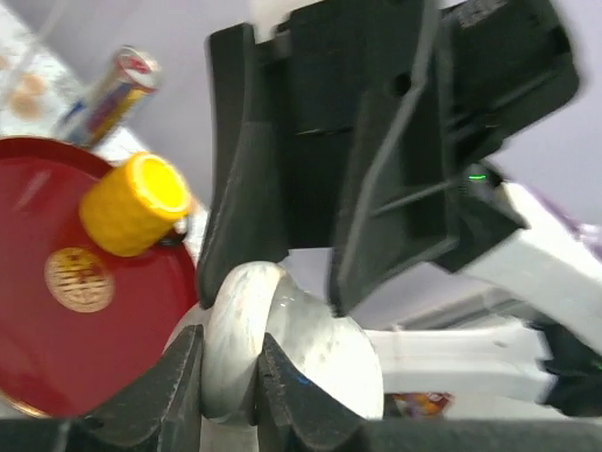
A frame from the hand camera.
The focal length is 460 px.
When the yellow mug is moved to the plate near x=55, y=320, is the motion up or down in the image?
Answer:
Down
The yellow mug narrower than 5.8 cm?
Answer:
No
right or left: to end up in the horizontal centre of the frame, which way does the plate near x=55, y=320 move?
Answer:
Right
Move the yellow mug, not the camera: which way, horizontally, gets it centred in the image?
Answer:
Right
